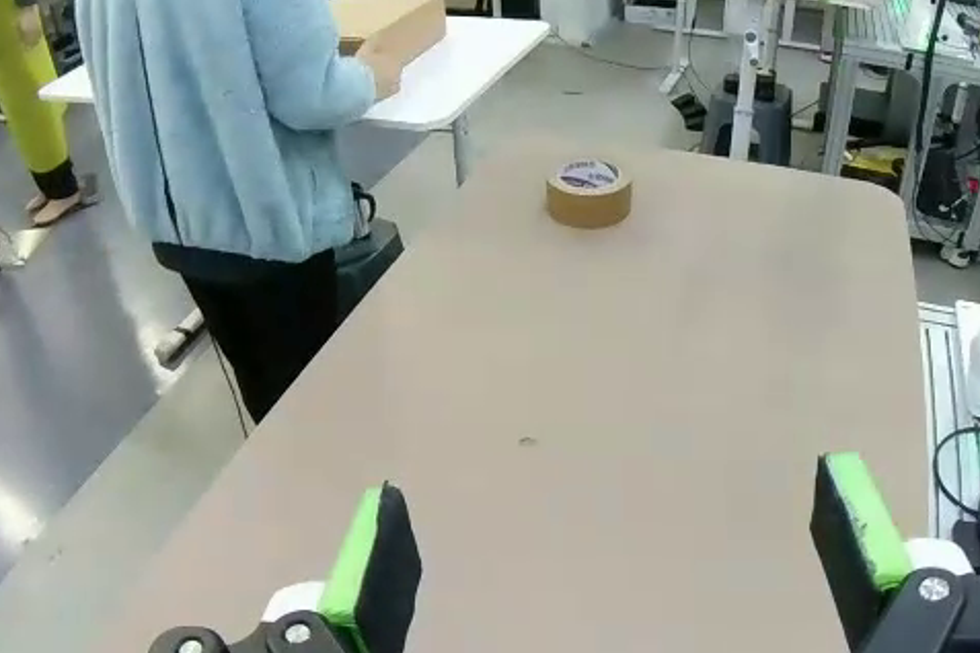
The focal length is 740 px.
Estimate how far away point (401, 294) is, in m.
0.81
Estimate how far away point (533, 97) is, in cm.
349.9
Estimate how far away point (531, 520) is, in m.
0.57
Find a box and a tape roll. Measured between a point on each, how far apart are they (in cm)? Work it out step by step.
Box: at (401, 17), depth: about 136.6 cm
Tape roll: at (588, 191), depth: about 91.5 cm
Offset across the image: about 52.2 cm
Depth offset = 136.6 - 91.5 = 45.1 cm
Total distance = sqrt(offset across the image^2 + depth offset^2) = sqrt(52.2^2 + 45.1^2) = 69.0 cm
